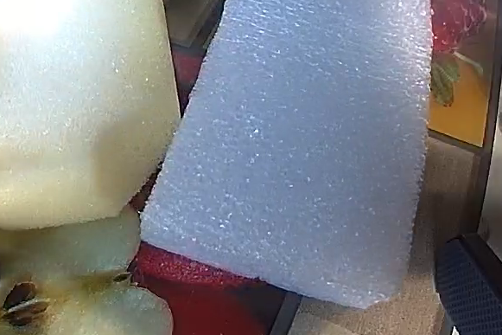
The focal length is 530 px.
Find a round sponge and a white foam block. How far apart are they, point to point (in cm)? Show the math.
Round sponge: pixel (50, 91), depth ≈ 10.8 cm
White foam block: pixel (294, 124), depth ≈ 10.0 cm
Difference in the image plane ≈ 5.0 cm
Depth difference = 10.8 − 10.0 = 0.8 cm
Distance = √(difference in the image plane² + depth difference²) = √(5.0² + 0.8²) = 5.1 cm
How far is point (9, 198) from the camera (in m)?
0.101
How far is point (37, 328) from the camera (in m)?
0.103
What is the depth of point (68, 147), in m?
0.102
